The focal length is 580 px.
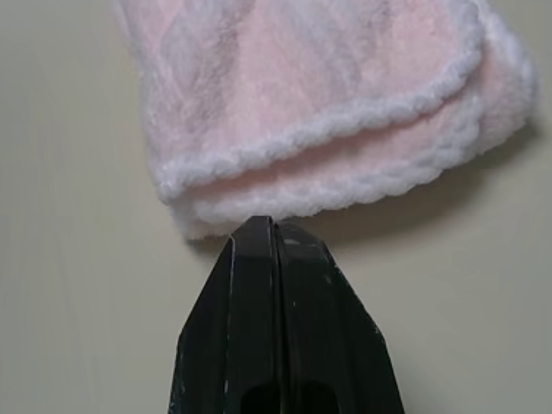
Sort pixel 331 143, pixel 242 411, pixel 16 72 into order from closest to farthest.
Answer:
pixel 242 411 → pixel 331 143 → pixel 16 72

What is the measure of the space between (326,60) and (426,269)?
0.225 feet

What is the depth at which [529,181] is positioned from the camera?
193 millimetres

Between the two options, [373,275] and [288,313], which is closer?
[288,313]

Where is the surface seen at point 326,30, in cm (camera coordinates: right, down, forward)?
(1.5, -5.3, 17.3)

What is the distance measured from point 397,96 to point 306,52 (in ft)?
0.096

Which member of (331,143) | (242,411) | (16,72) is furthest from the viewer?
(16,72)

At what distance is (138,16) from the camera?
0.190 m

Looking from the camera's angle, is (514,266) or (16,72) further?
(16,72)

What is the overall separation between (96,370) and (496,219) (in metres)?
0.130

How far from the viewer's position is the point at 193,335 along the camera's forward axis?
0.080m

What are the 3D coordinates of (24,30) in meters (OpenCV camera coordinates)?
(-0.119, -0.084, 0.259)

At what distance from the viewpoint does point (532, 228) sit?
18.4cm

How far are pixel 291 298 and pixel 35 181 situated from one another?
154 millimetres

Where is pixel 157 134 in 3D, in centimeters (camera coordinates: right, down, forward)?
(-3.3, -2.0, 15.7)

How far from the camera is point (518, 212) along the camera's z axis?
0.615ft

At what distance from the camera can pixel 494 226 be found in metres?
0.185

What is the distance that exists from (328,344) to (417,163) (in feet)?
0.296

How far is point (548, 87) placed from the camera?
0.214 metres

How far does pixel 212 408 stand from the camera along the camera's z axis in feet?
0.224

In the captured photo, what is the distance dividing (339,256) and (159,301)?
5.8 cm

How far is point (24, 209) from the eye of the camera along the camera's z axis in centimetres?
20.1

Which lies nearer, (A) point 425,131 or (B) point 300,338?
(B) point 300,338
